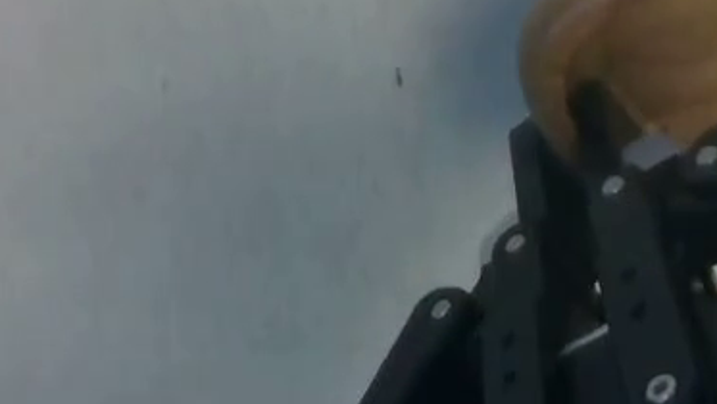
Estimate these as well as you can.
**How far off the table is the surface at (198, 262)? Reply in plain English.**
It's 0.0 cm up.

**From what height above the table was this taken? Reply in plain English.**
The camera is at 26.1 cm.

